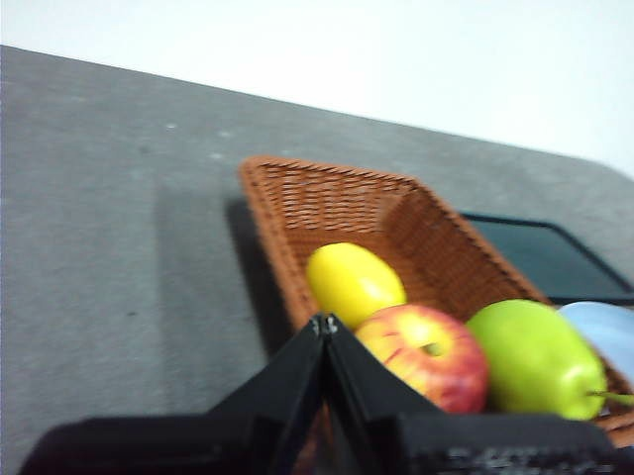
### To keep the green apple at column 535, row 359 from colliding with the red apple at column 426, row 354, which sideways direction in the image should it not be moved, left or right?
Left.

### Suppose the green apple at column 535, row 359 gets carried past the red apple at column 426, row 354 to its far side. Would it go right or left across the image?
Left.

